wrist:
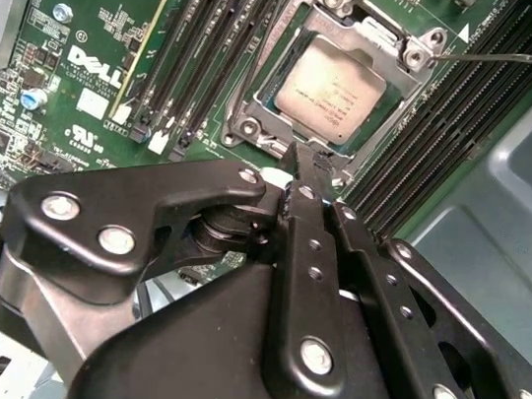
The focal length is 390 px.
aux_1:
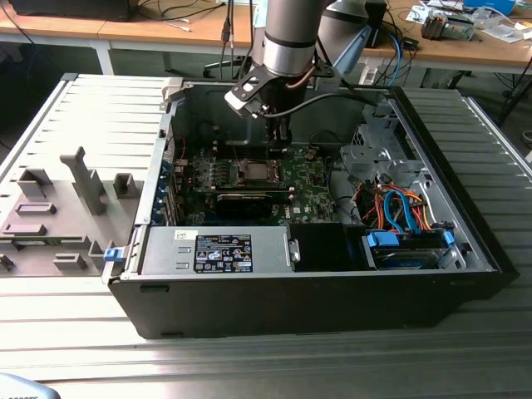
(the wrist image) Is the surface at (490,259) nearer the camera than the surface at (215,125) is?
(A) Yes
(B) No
A
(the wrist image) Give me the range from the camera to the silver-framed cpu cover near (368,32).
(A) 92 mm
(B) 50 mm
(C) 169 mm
C
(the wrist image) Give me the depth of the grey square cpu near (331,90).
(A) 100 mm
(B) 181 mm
B
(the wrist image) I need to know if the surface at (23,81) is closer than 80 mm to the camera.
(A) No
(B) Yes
A
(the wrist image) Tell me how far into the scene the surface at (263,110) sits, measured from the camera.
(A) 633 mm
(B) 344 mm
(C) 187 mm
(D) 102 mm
C
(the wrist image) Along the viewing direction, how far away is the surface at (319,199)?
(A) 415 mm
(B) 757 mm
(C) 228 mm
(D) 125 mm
D
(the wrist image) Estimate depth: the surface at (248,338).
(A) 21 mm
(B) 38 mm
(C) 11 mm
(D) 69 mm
D
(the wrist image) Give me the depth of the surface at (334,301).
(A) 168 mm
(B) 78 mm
B
